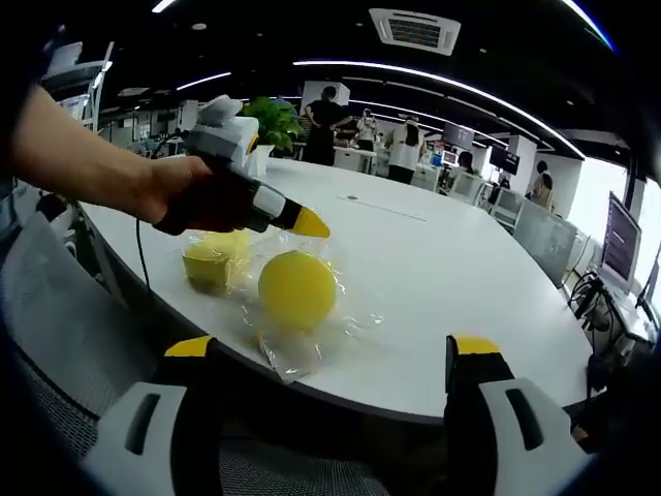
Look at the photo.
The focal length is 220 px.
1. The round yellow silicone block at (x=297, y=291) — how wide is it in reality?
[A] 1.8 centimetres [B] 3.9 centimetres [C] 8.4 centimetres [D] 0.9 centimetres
C
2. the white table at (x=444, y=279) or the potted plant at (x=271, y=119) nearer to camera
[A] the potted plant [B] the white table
B
